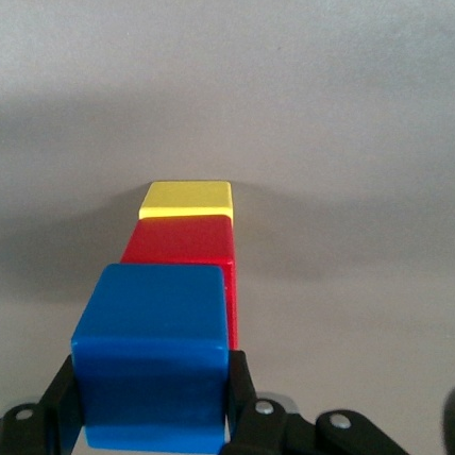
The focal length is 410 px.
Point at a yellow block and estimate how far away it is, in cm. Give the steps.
Location: (187, 199)
Edges: (144, 200), (232, 200)
Size in the image = 232 - 144 = 88 px
True size ≈ 4.9 cm
Depth = focal length × true size / size in the image = 410 × 4.9 / 88 = 22.8 cm
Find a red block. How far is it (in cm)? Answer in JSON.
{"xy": [185, 243], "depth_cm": 18.7}
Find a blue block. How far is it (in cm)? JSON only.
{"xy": [148, 352], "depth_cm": 12.9}
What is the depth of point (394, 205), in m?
0.26
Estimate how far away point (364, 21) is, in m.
0.22
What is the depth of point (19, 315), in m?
0.31
